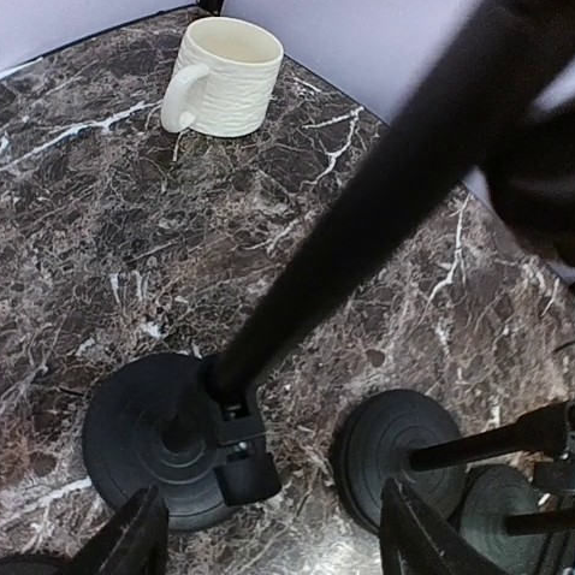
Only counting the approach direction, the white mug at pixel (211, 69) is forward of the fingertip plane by 294 mm.
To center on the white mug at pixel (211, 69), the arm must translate left.
